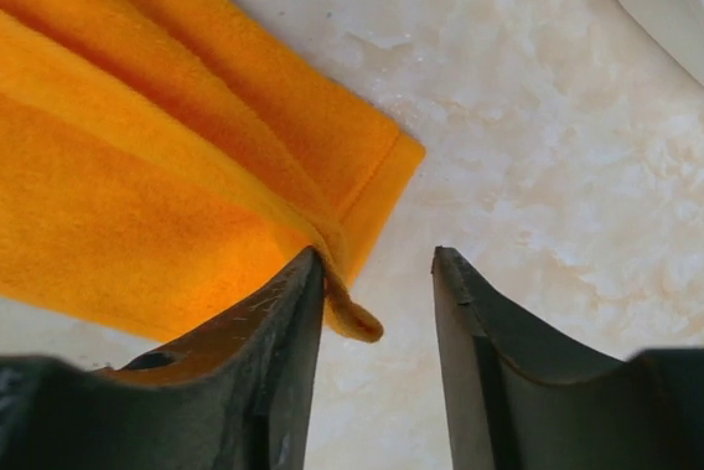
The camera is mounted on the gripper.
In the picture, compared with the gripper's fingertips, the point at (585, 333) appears lower.
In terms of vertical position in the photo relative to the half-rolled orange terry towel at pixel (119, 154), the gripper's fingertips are further down.
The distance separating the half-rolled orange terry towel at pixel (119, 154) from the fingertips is 0.11 metres.
